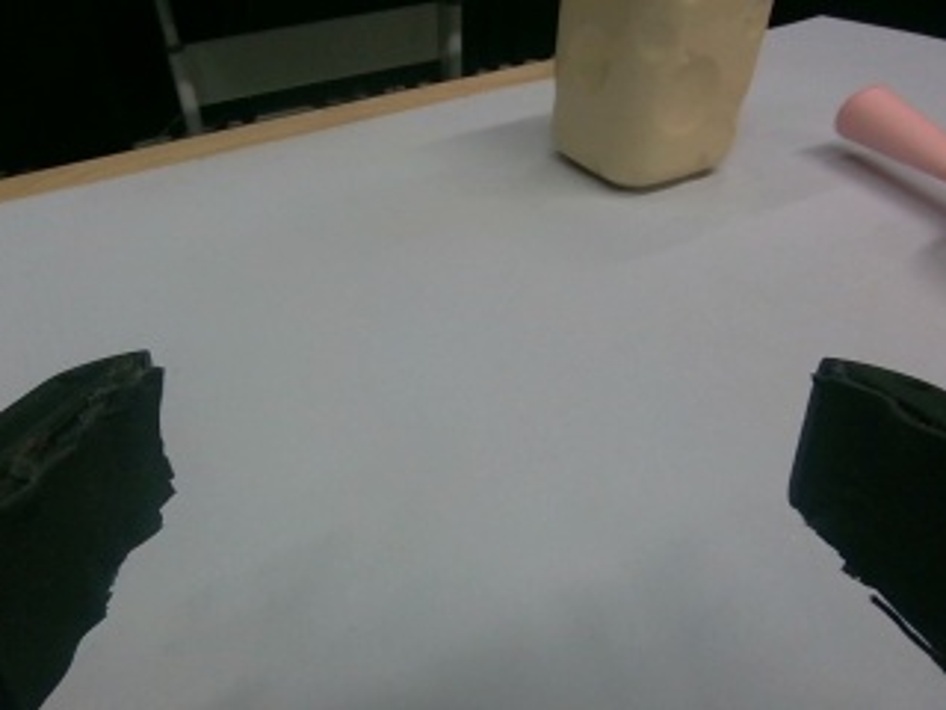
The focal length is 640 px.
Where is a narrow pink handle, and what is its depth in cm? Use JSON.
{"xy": [879, 122], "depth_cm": 32.8}
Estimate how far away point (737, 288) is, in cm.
27.8
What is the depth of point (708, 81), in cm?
31.6
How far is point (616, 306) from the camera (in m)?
0.27
